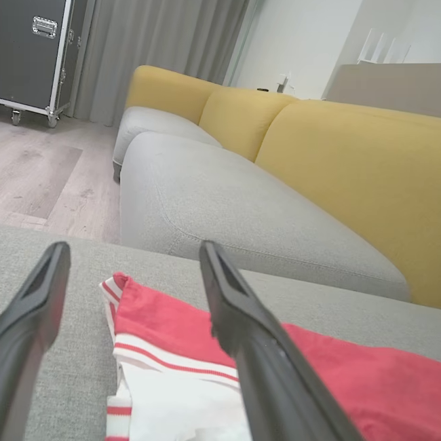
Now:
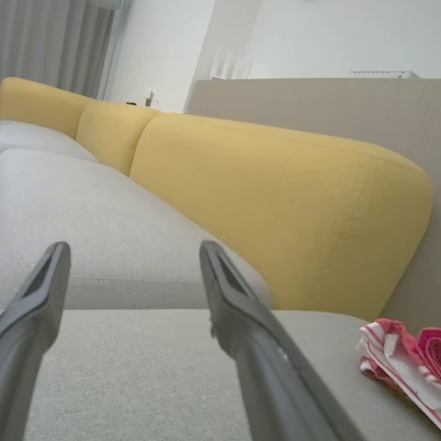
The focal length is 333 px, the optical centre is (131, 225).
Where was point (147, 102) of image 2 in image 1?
[280, 88]
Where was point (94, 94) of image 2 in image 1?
[220, 81]
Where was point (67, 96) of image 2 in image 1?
[195, 83]
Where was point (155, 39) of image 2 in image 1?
[294, 21]
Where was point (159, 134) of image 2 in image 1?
[293, 122]
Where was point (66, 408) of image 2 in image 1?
hidden
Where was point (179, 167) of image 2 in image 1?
[313, 156]
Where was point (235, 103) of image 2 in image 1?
[386, 90]
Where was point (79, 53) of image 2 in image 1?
[209, 39]
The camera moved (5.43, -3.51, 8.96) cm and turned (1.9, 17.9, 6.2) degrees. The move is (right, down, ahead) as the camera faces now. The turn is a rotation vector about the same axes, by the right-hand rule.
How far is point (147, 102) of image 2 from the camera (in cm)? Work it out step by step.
Same point in image 1: (280, 88)
Lens distortion: small
Without the rotation = (280, 88) rotated by (-1.9, -17.9, -6.2) degrees = (153, 102)
Shift in x = 153 - 147 = 6 px, too small to triangulate
Estimated depth ≈ 228.2 cm
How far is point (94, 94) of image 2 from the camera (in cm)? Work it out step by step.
Same point in image 1: (220, 81)
Lens distortion: small
Without the rotation = (220, 81) rotated by (-1.9, -17.9, -6.2) degrees = (99, 95)
Shift in x = 99 - 94 = 5 px, too small to triangulate
Estimated depth ≈ 347.0 cm
